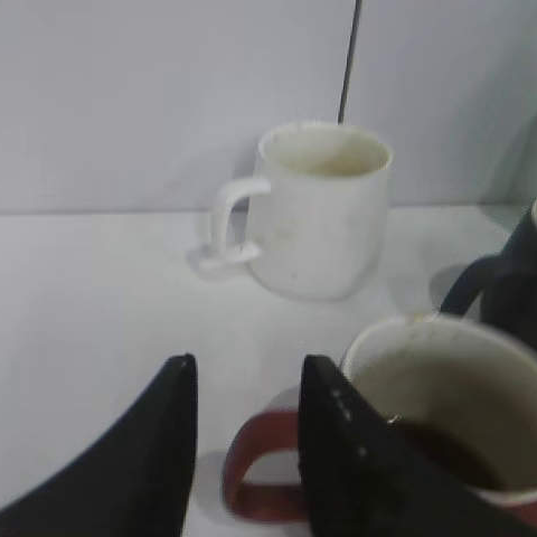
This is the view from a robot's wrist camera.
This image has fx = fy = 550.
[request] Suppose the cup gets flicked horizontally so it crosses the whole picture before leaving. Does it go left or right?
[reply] left
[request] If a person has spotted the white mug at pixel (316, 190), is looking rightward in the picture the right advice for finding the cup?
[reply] yes
